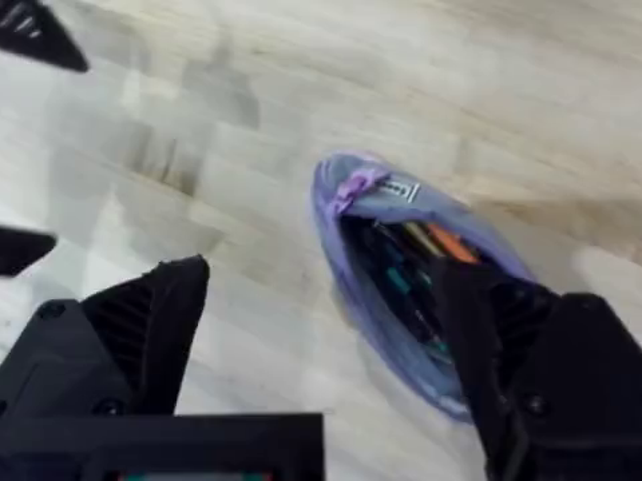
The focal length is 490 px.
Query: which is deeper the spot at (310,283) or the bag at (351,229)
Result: The spot at (310,283).
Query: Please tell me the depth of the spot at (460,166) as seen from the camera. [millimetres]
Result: About 398 mm.
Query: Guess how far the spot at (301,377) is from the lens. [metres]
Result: About 0.432 m.
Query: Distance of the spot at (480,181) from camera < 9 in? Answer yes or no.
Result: No.
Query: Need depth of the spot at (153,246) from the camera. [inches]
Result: About 18.5 in.
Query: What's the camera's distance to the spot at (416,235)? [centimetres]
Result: About 37.0 cm.
